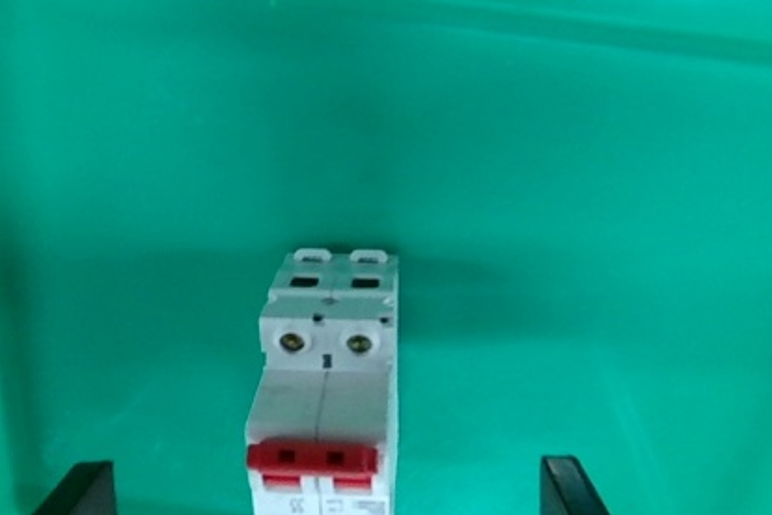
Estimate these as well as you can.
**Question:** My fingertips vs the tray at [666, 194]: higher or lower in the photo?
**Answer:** lower

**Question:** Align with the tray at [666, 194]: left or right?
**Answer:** right

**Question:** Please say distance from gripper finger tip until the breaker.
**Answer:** 2.1 cm

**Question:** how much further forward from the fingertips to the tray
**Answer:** 5.3 cm

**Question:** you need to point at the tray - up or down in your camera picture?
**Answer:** up

